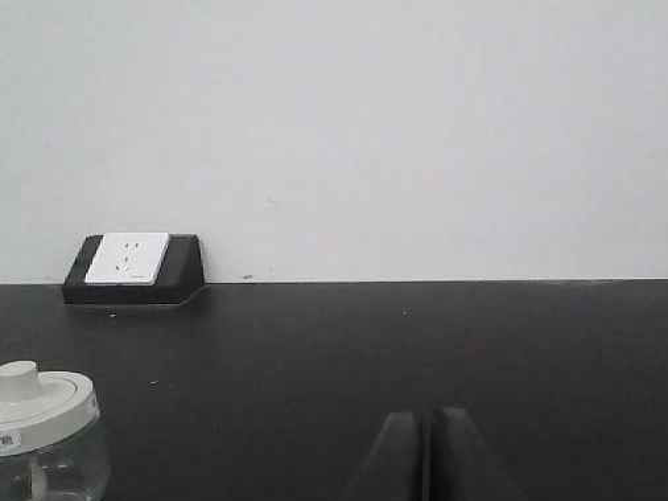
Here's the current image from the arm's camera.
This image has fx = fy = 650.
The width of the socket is 91 mm.
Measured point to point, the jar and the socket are 488 mm apart.
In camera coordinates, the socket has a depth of 828 mm.
